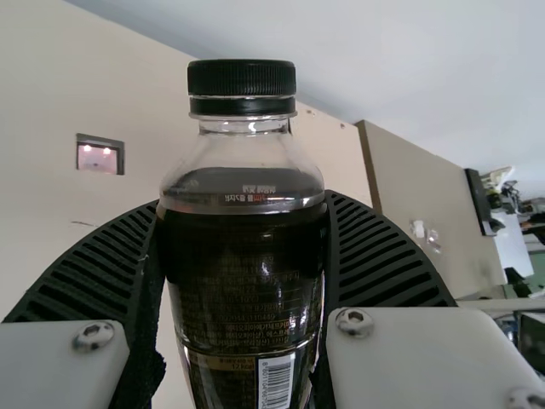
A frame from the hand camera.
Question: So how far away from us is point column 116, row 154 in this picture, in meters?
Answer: 0.467 m, roughly.

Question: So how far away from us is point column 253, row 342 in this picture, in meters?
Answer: 0.107 m, roughly.

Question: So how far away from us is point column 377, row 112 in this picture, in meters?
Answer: 0.950 m, roughly.

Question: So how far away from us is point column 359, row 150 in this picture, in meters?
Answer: 0.937 m, roughly.

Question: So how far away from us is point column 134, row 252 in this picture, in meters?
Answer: 0.098 m, roughly.

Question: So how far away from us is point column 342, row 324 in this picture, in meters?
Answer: 0.069 m, roughly.

